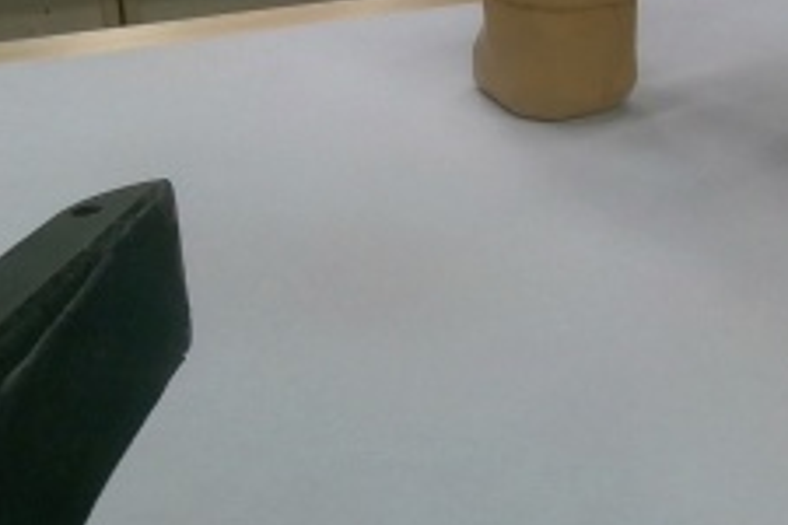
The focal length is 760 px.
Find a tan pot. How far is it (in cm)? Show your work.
Position in the image: (555, 47)
Opposite edges: (485, 26), (636, 31)
Span in pixels = √((636 - 485)² + (31 - 26)²) = 151 px
Physical span ≈ 7.5 cm
Depth = focal length · physical span / span in pixels = 760 · 7.5 / 151 = 37.7 cm
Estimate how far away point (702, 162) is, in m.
0.351
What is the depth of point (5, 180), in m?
0.296
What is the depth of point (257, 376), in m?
0.216
